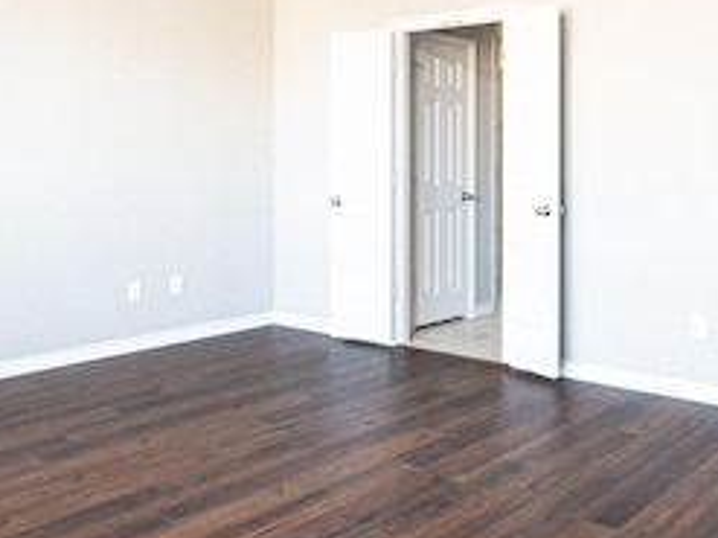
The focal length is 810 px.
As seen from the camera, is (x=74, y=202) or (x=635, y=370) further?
(x=74, y=202)

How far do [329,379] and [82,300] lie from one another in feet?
5.55

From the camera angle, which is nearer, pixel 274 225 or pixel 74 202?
pixel 74 202

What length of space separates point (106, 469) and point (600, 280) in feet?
8.43

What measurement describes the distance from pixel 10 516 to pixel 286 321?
315 centimetres

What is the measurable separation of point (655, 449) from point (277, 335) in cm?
320

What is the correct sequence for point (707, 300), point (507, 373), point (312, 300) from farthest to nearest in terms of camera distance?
point (312, 300), point (507, 373), point (707, 300)

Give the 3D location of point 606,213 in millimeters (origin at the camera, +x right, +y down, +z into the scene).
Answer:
(1403, -307, 4379)

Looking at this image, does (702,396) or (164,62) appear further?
(164,62)

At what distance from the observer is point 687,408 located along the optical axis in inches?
157

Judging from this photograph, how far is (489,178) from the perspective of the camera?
254 inches

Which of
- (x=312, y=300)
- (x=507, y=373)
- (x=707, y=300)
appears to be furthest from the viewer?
(x=312, y=300)

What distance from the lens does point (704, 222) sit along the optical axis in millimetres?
3937

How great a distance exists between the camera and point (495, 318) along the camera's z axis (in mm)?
6397

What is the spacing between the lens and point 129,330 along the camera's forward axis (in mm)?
5766

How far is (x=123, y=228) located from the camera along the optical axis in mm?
5657

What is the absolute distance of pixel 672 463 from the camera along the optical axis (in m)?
3.35

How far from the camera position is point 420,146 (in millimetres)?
5829

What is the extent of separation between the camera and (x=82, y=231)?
18.0 feet

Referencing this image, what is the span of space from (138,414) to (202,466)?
882 mm

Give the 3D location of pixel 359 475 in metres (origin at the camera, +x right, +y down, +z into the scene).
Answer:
(0.04, 0.82, 3.50)

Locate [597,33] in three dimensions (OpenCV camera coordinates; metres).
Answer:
(1.34, -1.32, 4.26)

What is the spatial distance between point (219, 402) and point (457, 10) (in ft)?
8.81
